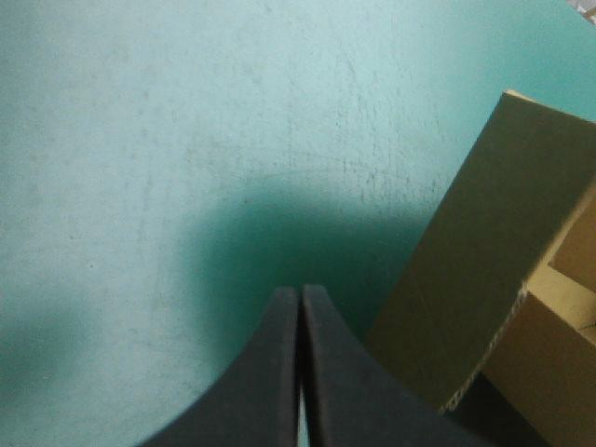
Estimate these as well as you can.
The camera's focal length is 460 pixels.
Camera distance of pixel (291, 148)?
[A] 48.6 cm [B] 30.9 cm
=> B
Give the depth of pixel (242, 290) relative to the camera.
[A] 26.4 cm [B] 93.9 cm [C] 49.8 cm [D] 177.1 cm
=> A
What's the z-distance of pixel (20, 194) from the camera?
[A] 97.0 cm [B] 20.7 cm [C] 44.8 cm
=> B
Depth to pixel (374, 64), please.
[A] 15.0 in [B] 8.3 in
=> A
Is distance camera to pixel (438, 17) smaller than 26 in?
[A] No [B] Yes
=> B
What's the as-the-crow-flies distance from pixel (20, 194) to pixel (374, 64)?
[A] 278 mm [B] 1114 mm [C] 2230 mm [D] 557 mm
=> A
